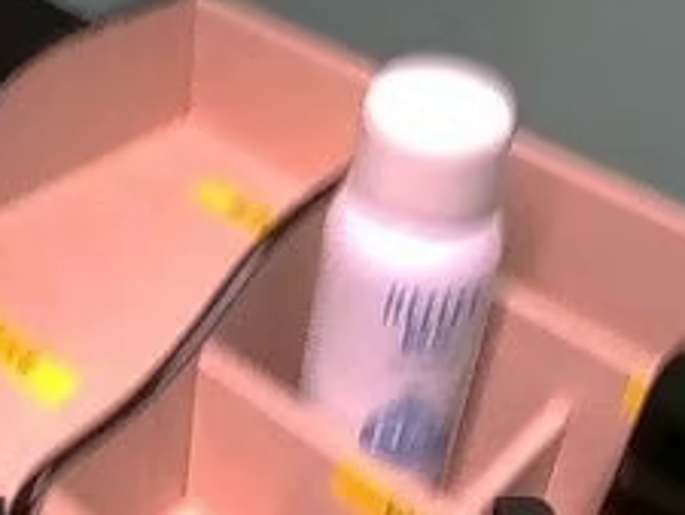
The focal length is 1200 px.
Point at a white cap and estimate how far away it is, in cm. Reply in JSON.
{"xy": [439, 117], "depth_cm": 27.1}
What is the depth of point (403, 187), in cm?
27.0
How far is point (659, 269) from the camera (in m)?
0.344
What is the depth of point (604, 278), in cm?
35.8
